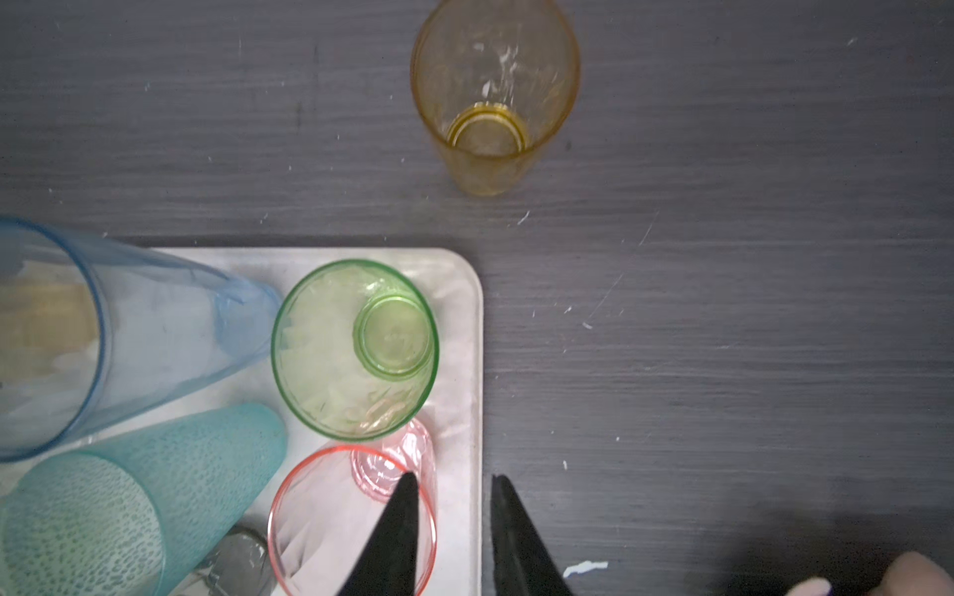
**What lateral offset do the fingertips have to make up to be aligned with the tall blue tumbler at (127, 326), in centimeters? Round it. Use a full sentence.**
In the left-right direction, the tall blue tumbler at (127, 326) is displaced from the claw by 13 centimeters to the left.

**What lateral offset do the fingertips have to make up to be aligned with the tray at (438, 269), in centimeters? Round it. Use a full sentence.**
In the left-right direction, the tray at (438, 269) is displaced from the claw by 2 centimeters to the left.

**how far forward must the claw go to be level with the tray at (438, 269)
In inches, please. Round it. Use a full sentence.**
Along the gripper's pointing direction, the tray at (438, 269) lies ahead of the fingertips by 7 inches.

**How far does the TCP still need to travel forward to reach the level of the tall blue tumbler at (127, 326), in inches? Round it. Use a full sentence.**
The along-axis distance from the fingertips to the tall blue tumbler at (127, 326) works out to 2 inches.

